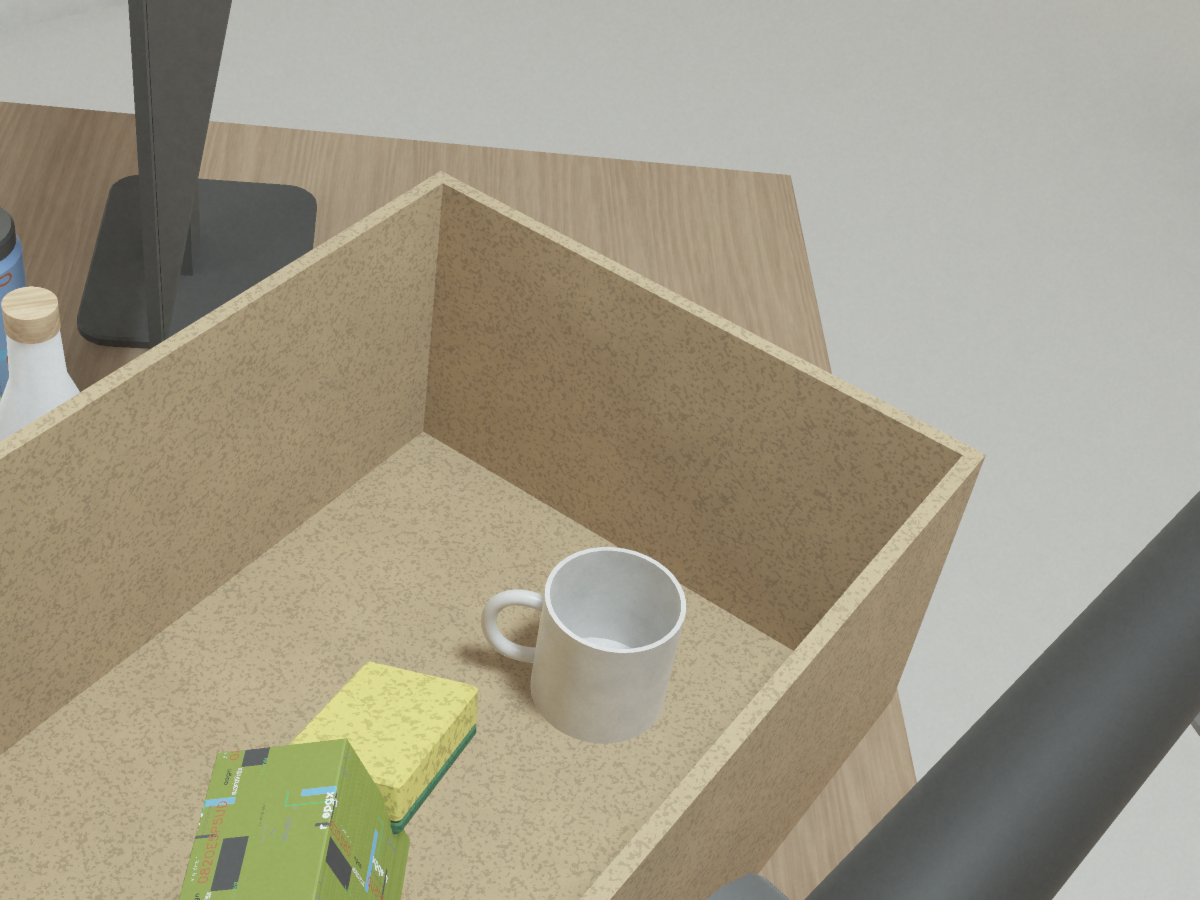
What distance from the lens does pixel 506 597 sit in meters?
1.040

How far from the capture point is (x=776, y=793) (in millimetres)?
930

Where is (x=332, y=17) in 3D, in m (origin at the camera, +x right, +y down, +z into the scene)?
(-0.560, -0.906, 3.565)

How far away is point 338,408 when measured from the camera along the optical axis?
113.0cm

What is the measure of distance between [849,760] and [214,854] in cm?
47.9

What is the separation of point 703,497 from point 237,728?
32.8 centimetres

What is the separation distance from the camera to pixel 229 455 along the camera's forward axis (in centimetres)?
104.6

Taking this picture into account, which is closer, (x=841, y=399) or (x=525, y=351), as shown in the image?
(x=841, y=399)

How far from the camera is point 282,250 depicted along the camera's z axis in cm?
137.6

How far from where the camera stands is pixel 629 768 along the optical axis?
3.432 ft

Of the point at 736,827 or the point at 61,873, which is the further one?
the point at 61,873

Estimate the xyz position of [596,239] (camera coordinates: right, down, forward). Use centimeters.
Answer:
(-0.3, -18.1, 146.2)

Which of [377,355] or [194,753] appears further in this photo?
[377,355]

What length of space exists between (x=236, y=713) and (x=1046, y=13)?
3.448 metres

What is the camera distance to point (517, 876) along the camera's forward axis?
0.979 metres

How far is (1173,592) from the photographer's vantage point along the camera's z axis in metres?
0.596

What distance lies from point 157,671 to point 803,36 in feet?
9.856

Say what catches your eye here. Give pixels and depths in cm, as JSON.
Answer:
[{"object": "sponge", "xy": [399, 731], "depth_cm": 81.4}]
